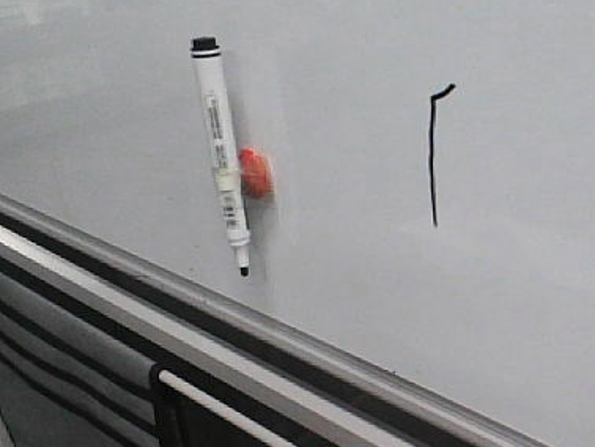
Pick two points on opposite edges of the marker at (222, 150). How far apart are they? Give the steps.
Real span ≈ 13.7 cm
Endpoints: (203, 38), (244, 275)
Span in the image = √((244 - 203)² + (275 - 38)²) = 241 px
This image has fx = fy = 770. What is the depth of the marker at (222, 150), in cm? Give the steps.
Depth = focal length · real span / span in the image = 770 · 13.7 / 241 = 43.8 cm
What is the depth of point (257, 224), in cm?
46.7
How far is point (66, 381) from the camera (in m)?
0.76
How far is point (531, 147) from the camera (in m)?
0.32
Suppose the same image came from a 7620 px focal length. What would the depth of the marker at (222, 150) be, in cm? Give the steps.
Depth = focal length · real span / span in the image = 7620 · 13.7 / 241 = 433.2 cm
